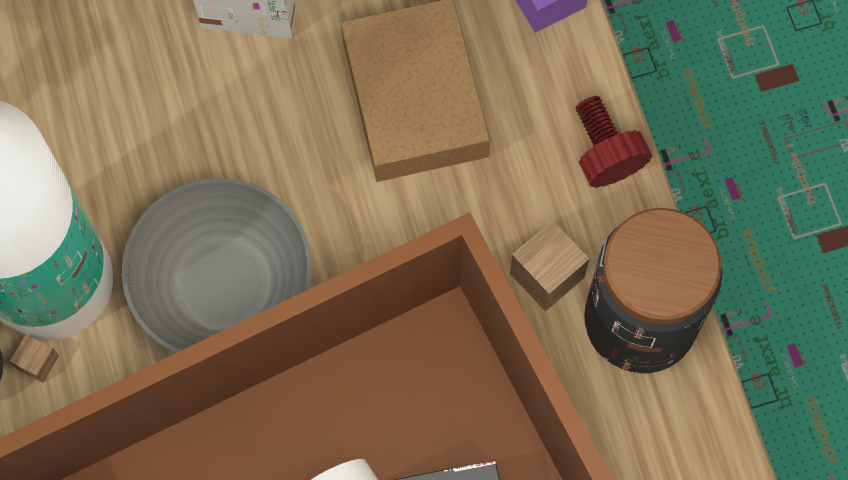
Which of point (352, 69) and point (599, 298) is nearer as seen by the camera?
point (599, 298)

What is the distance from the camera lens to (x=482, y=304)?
1260mm

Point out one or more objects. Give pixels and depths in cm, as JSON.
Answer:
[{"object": "bolt", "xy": [609, 146], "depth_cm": 130.2}, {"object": "bowl", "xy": [212, 260], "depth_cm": 132.5}]

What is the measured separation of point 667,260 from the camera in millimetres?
1183

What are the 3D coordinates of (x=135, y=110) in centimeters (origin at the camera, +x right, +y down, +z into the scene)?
(-20.5, -9.2, 136.3)

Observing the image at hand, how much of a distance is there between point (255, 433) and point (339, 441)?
0.187ft

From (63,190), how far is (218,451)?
233mm

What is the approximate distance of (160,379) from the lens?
118.2cm

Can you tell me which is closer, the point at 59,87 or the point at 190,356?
the point at 190,356

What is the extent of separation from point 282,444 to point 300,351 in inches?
2.58

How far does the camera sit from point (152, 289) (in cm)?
130.7

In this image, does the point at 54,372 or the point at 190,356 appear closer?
the point at 190,356

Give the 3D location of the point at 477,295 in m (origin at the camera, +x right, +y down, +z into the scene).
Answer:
(0.035, 0.037, 1.263)

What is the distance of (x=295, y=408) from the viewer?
1295 mm

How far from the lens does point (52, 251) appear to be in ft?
3.83

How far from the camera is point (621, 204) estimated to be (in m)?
1.34

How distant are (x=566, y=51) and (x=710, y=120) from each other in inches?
29.16

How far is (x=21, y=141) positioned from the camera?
1.09 metres
